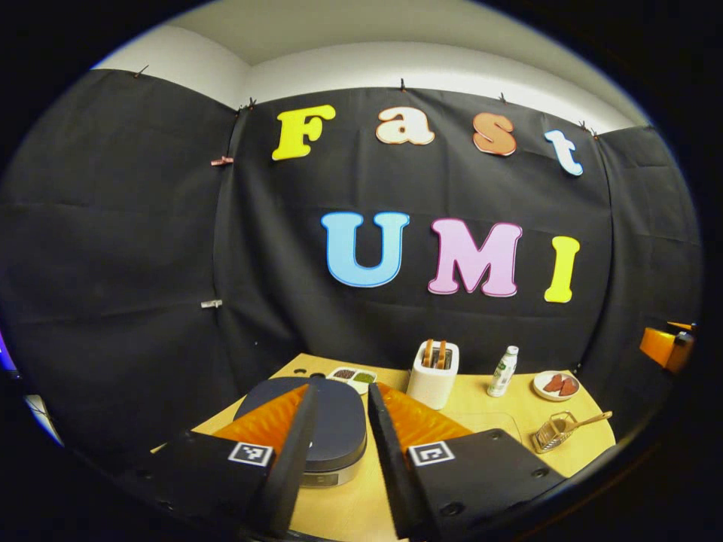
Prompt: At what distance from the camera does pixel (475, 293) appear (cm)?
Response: Roughly 83.6 cm

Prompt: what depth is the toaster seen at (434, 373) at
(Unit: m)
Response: Roughly 0.574 m

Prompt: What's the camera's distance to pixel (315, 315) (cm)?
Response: Roughly 96.7 cm

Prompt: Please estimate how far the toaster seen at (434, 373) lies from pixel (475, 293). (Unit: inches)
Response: Roughly 16.2 in

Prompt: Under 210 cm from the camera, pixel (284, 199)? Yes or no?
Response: Yes

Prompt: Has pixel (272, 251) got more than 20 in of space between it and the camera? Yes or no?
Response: Yes

